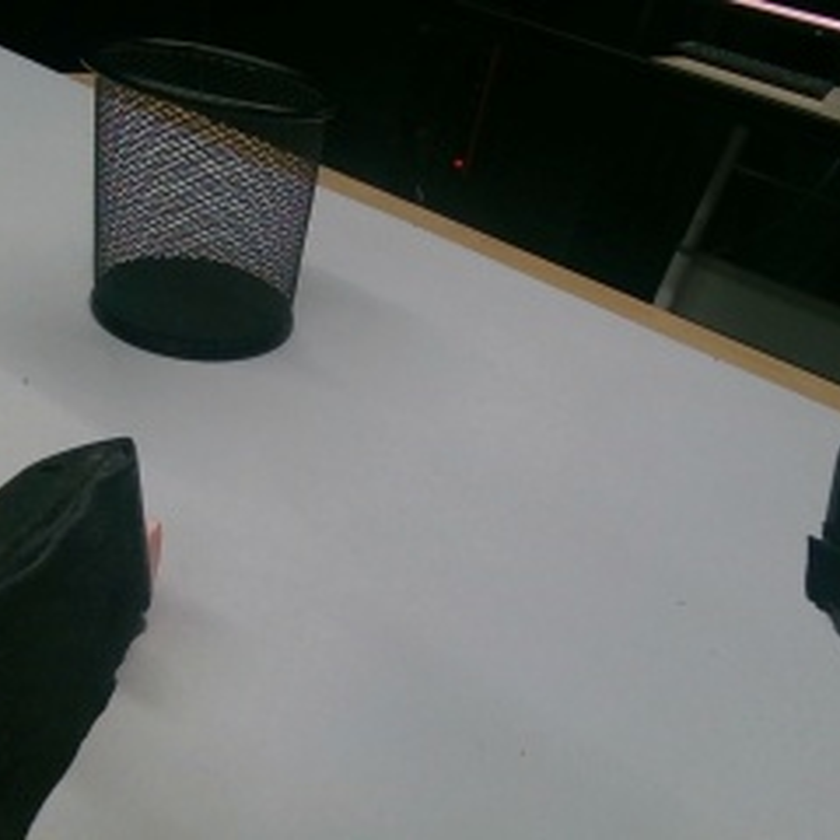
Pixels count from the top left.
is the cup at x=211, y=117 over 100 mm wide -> no
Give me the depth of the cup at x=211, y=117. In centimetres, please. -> It's about 25 cm away.
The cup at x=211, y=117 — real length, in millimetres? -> 126 mm.
